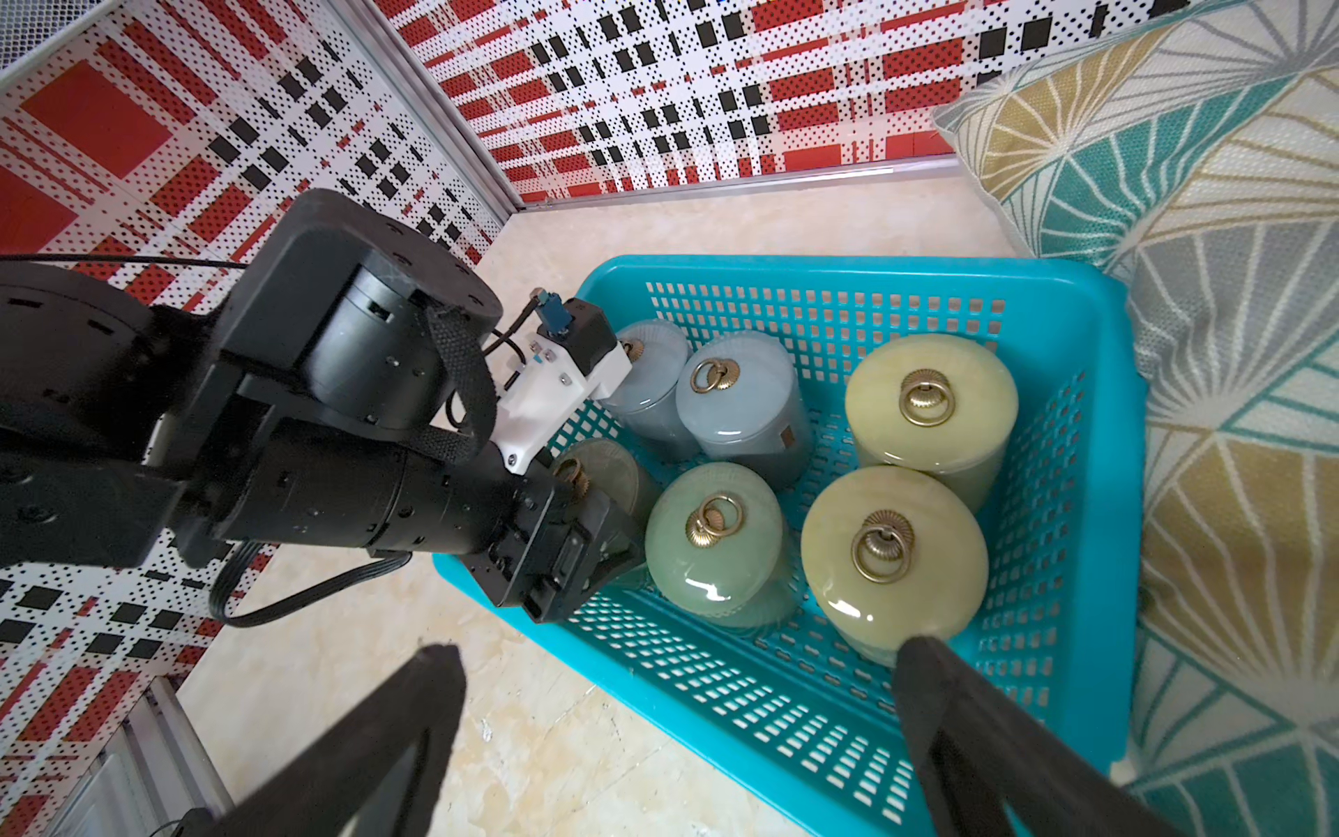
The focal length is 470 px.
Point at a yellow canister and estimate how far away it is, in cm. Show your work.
Position in the image: (895, 550)
Opposite edges: (815, 597), (974, 517)
Span in the image = √((974 − 815)² + (597 − 517)²) = 178 px
True span ≈ 7.9 cm
Distance from the camera = focal length × true span ÷ span in the image = 470 × 7.9 ÷ 178 = 20.9 cm
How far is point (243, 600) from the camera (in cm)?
55.9
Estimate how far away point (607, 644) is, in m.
0.249
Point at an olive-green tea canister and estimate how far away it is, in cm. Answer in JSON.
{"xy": [609, 464], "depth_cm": 31.5}
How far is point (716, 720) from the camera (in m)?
0.202
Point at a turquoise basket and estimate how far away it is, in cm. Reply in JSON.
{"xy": [723, 695], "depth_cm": 23.6}
